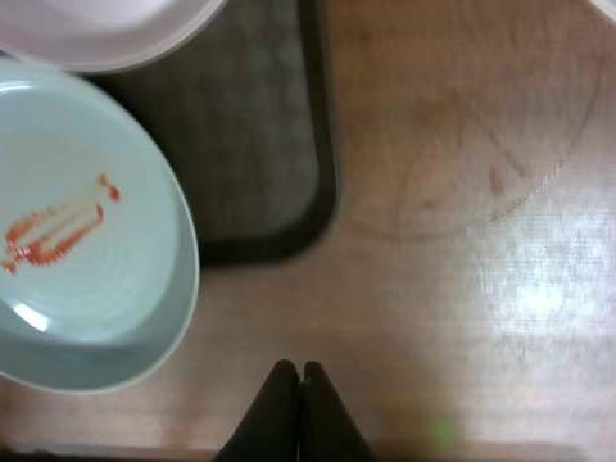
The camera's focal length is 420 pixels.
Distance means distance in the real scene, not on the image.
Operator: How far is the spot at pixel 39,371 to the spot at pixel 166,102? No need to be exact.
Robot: 0.19 m
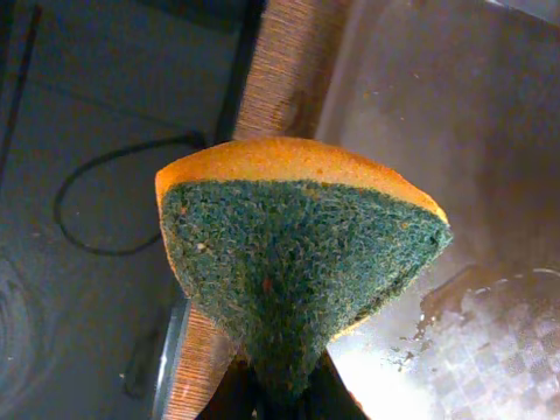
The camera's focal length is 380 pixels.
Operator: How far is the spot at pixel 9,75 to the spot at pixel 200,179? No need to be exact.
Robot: 0.13 m
